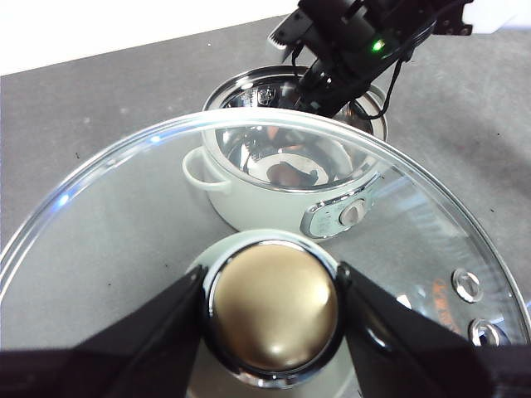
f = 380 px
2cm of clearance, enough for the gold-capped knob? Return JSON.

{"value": false}

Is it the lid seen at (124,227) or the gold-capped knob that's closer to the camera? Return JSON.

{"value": "gold-capped knob"}

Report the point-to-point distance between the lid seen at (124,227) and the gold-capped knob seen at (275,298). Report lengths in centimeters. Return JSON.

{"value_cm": 47.0}

